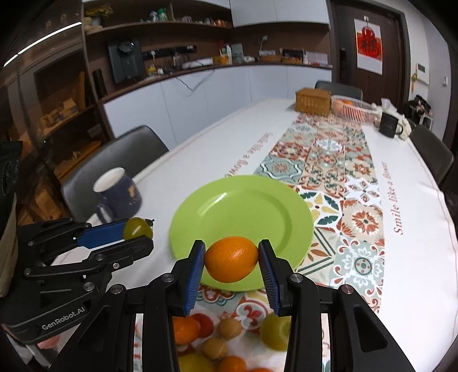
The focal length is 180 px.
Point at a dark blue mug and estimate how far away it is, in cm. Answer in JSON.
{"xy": [120, 194], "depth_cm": 28.4}
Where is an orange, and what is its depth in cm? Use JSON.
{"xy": [231, 257], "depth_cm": 10.8}
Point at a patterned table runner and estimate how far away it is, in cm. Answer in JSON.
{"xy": [322, 158], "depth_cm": 40.2}
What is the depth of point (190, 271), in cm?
8.3
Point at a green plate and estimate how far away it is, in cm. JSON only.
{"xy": [256, 208], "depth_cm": 29.6}
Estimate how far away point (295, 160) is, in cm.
40.3
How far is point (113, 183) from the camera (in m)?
0.304
